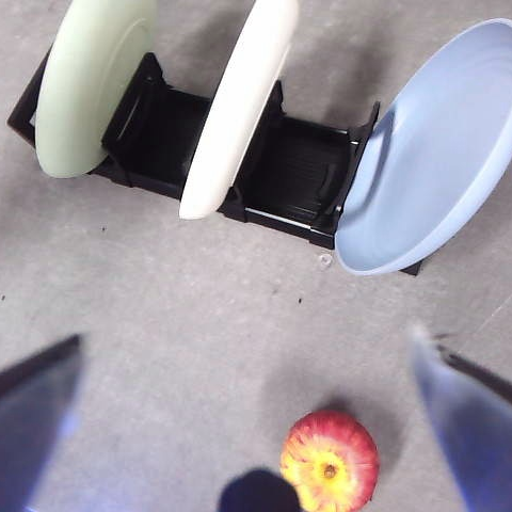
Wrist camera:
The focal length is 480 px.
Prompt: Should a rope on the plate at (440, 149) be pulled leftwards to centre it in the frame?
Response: Yes.

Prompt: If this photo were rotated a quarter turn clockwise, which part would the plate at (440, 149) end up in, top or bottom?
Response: Bottom.

